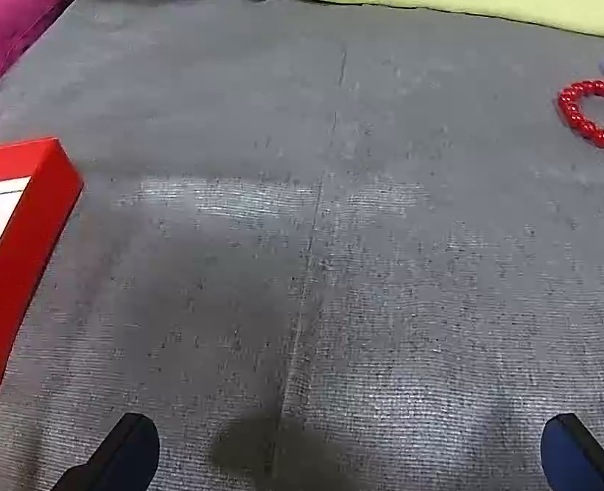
The estimated depth of the red-rimmed box seen at (4, 290) from the camera is 15 cm.
Point (72, 240) is at a depth of 19 cm.
The real-world distance between point (310, 319) and the red-rimmed box seen at (4, 290) is approximately 12 cm.
Point (252, 66) has a depth from the camera of 26 cm.
From the viewpoint of this photo, point (310, 319) is 15 cm away.
The camera sees point (444, 309) at a depth of 14 cm.
Between point (266, 244) and point (396, 328), the one that lies farther from the camera is point (266, 244).
